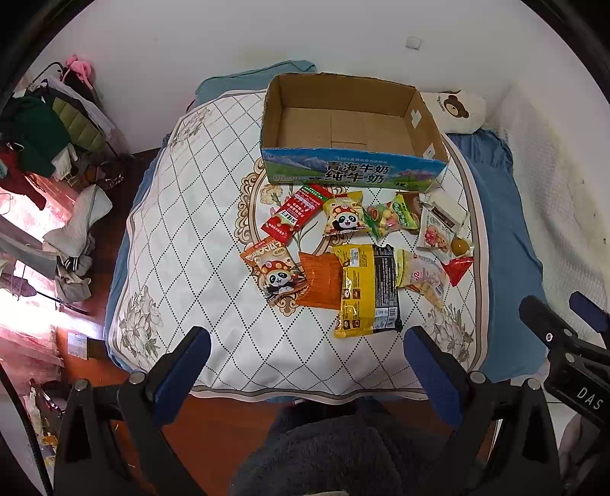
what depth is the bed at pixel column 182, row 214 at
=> 40.0 centimeters
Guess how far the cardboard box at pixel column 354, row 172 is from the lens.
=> 38.4 centimeters
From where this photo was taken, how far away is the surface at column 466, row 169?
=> 44.9 centimeters
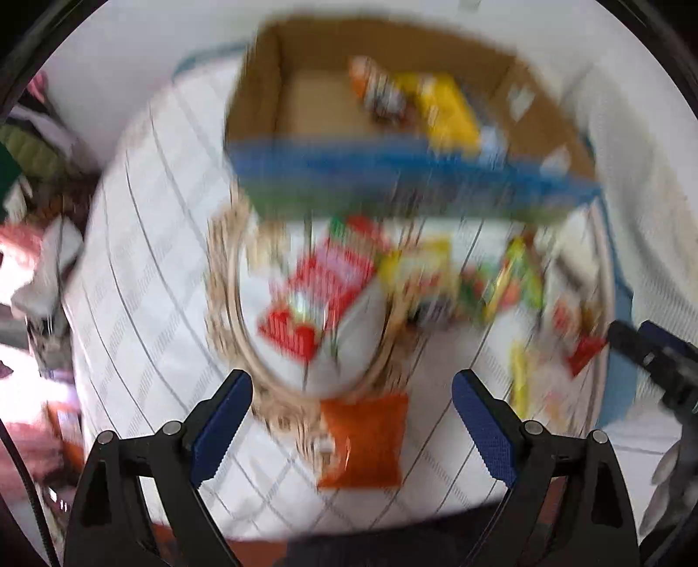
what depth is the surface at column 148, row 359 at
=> 21.1 centimeters
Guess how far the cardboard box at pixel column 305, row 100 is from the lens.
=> 26.5 centimeters
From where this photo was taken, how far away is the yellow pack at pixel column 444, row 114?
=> 23.6 centimeters
